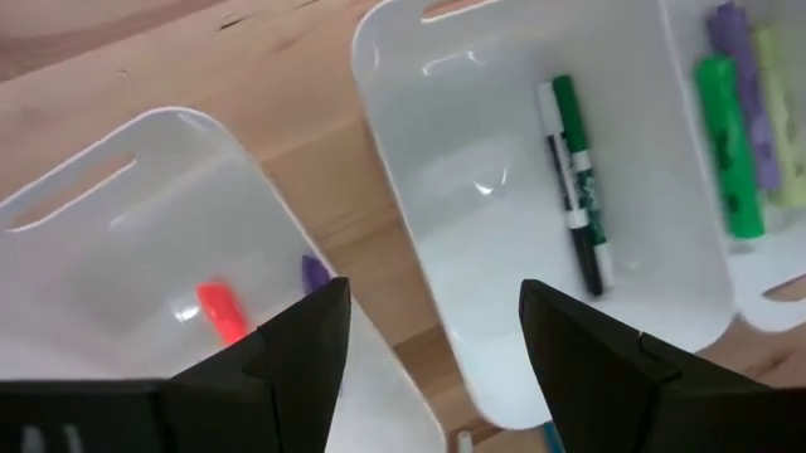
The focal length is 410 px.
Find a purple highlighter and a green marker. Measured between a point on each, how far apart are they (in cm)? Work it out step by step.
Purple highlighter: at (728, 24), depth ≈ 24.8 cm
Green marker: at (563, 82), depth ≈ 24.2 cm
Difference in the image plane ≈ 11.1 cm
Depth difference = 24.8 − 24.2 = 0.6 cm
Distance = √(difference in the image plane² + depth difference²) = √(11.1² + 0.6²) = 11.1 cm
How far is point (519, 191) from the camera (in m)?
0.25
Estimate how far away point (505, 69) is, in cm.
24.5
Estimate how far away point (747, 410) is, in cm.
4.6
